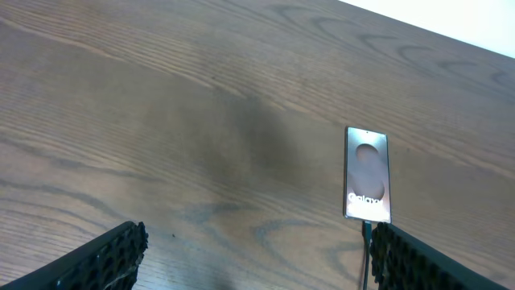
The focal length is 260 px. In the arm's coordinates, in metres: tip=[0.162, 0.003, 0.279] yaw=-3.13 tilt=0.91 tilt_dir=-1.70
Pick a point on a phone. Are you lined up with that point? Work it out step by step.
Phone: at (368, 174)
Spot straight below the gripper: (220, 258)
Offset right in the image: about 0.238 m
Offset up in the image: about 0.133 m
Image right, in the arm's axes = (cos(yaw), sin(yaw)) = (cos(-3.13), sin(-3.13)) = (-1.000, -0.012)
Image up, in the arm's axes = (-sin(yaw), cos(yaw)) = (0.012, -1.000)
Move = offset right * image right + offset up * image up = 0.238 * (-1.000, -0.012) + 0.133 * (0.012, -1.000) = (-0.236, -0.136) m
Goal = tip + move = (0.162, 0.003) + (-0.236, -0.136) = (-0.074, -0.133) m
Distance to move = sqrt((-0.236)^2 + (-0.136)^2) = 0.272 m
Lined up (within 0.02 m)? 0.272 >= 0.02, so no
